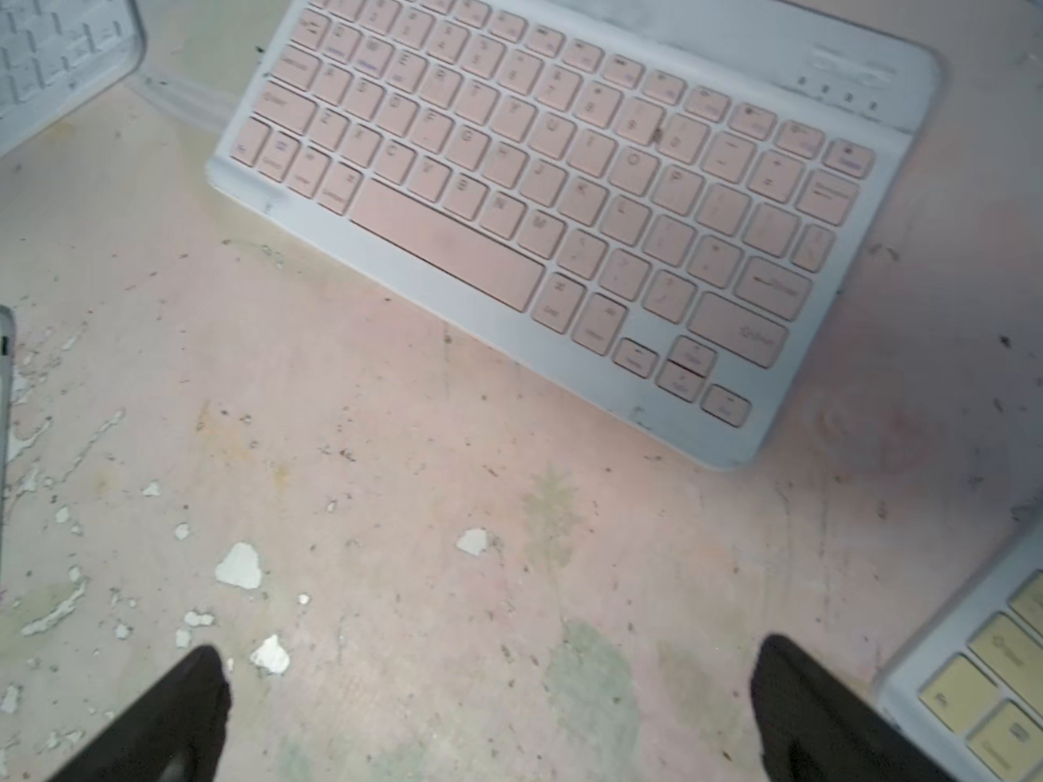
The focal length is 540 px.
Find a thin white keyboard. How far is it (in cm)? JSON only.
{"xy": [641, 197], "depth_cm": 20.5}
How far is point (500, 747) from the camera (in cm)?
19.4
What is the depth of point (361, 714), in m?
0.206
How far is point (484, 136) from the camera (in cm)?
22.0
